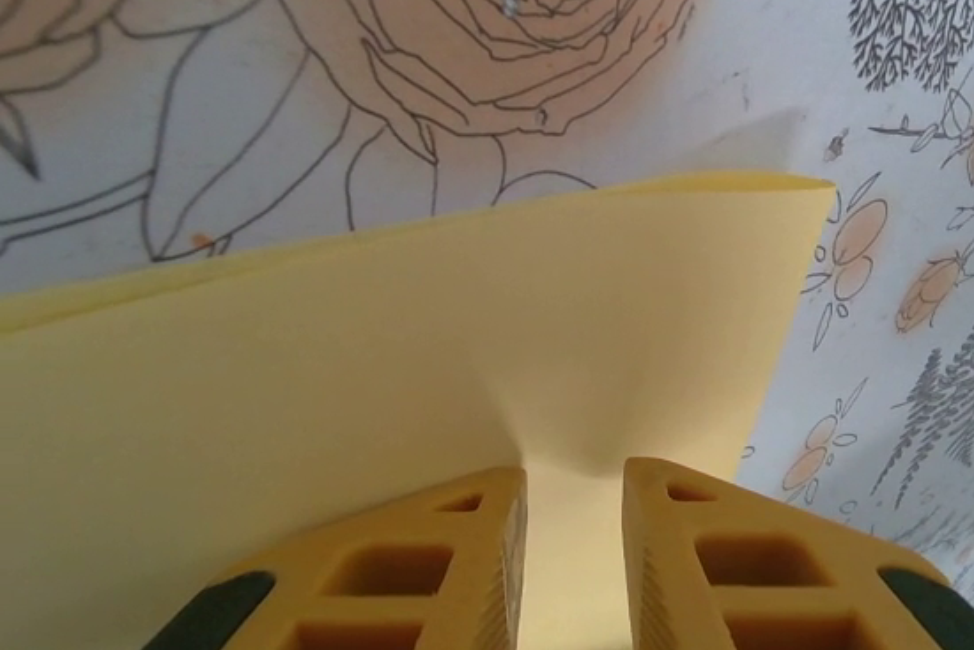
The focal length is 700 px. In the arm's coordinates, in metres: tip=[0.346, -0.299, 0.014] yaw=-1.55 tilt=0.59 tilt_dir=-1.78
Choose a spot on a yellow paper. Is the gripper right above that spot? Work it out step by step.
Yellow paper: pixel (443, 342)
Where the gripper would land: (562, 482)
Offset right in the image ≈ -0.014 m
Offset up in the image ≈ 0.031 m
Image right, in the arm's axes = (cos(yaw), sin(yaw)) = (cos(-1.55), sin(-1.55)) = (0.021, -1.000)
Image up, in the arm's axes = (-sin(yaw), cos(yaw)) = (1.000, 0.021)
Move = offset right × image right + offset up × image up = -0.014 × (0.021, -1.000) + 0.031 × (1.000, 0.021) = (0.031, 0.015) m
New position = tip + move = (0.346, -0.299) + (0.031, 0.015) = (0.377, -0.284) m
Length of the move = √(0.031² + 0.015²) = 0.034 m
Lined up (within 0.02 m)? 0.034 ≥ 0.02, so no
